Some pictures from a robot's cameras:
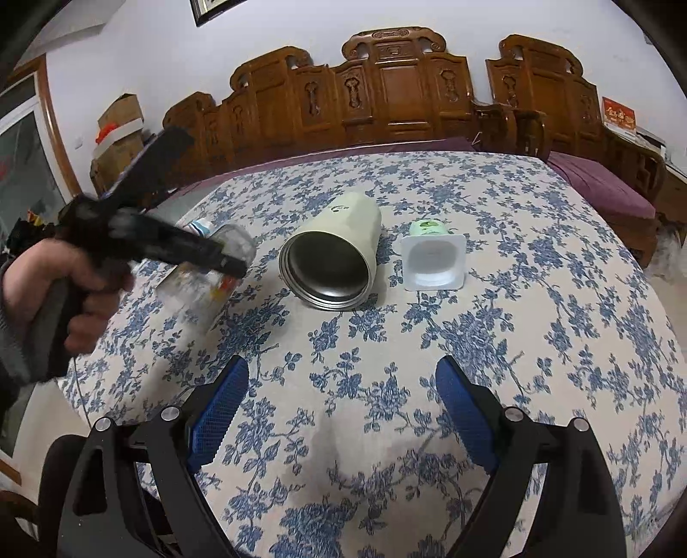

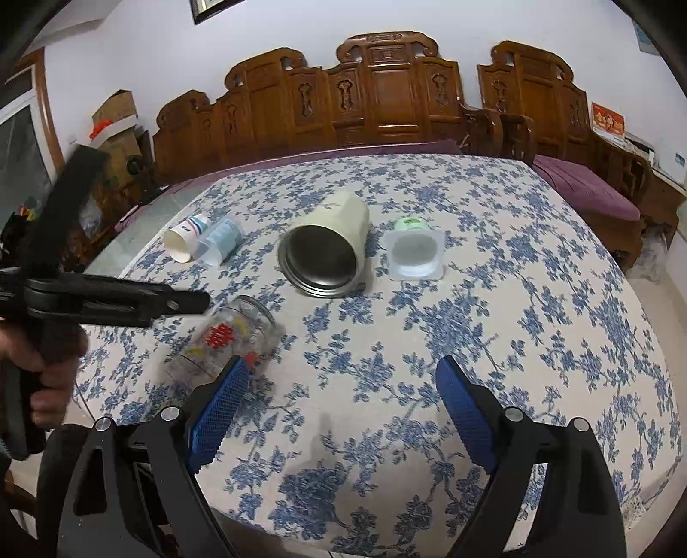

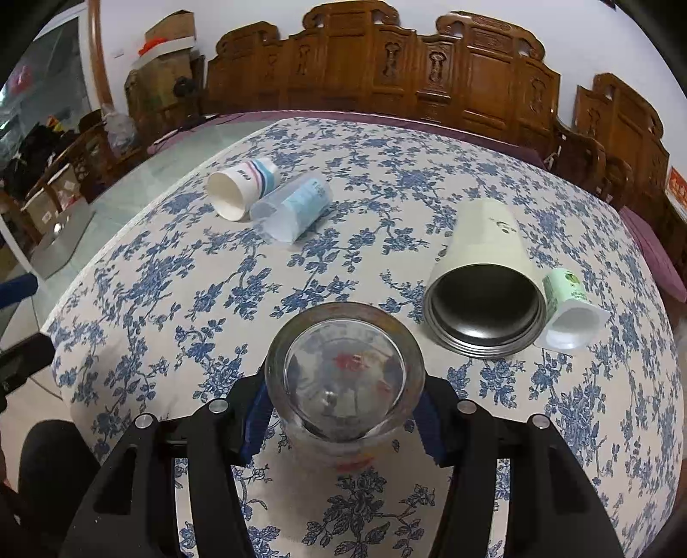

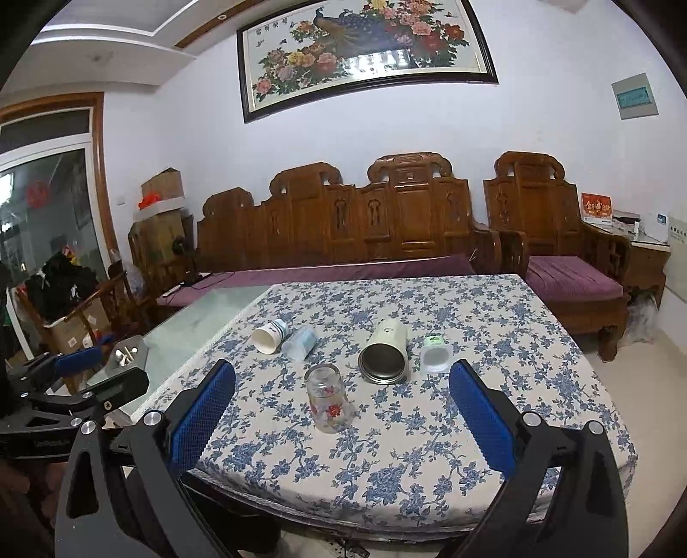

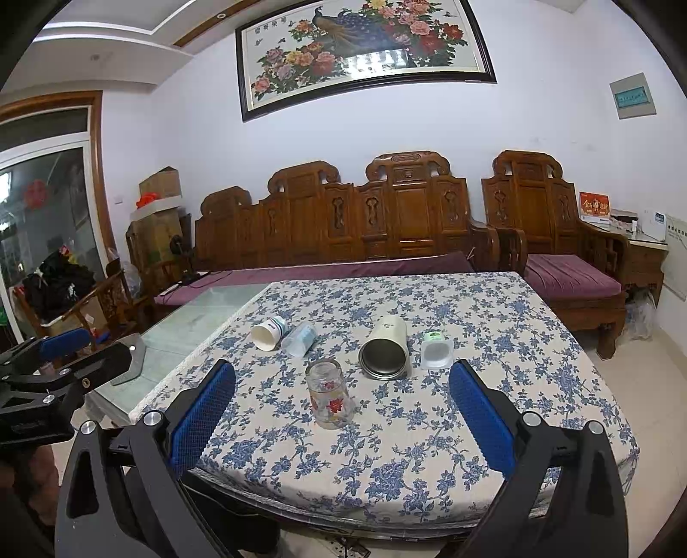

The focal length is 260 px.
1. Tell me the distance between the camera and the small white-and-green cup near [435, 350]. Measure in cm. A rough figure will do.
47
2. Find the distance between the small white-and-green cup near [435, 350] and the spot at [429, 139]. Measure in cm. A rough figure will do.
143
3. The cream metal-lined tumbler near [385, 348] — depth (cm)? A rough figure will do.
48
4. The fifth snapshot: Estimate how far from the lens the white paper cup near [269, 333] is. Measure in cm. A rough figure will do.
61
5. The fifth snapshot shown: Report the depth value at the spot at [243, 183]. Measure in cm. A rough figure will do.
181
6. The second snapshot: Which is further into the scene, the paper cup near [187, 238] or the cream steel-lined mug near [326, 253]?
paper cup
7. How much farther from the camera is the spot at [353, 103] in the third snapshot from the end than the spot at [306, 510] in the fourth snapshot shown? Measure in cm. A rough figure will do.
80
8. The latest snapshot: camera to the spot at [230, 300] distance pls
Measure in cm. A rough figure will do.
100
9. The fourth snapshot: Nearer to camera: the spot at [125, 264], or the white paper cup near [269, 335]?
white paper cup near [269, 335]
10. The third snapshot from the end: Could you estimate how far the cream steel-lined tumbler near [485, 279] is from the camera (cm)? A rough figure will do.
17
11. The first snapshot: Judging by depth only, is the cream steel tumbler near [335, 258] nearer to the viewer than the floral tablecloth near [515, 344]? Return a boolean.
false
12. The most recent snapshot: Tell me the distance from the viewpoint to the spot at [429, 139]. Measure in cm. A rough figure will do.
138
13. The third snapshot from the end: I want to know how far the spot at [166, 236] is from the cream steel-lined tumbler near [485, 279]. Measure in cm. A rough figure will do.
38
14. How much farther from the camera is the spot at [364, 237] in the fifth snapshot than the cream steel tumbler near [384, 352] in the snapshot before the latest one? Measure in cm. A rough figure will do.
113
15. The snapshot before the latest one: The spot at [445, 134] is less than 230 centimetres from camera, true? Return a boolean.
true
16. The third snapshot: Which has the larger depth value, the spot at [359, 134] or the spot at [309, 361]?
spot at [359, 134]
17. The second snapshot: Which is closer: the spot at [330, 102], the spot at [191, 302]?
spot at [191, 302]
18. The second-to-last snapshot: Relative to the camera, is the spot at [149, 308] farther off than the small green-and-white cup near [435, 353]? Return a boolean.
true
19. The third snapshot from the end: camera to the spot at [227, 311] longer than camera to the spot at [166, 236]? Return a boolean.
false
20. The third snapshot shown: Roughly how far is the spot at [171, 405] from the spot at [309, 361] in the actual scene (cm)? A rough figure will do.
17
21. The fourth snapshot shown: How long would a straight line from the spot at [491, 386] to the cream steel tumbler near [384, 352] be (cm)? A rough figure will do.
22
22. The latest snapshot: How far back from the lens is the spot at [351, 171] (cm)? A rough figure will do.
159
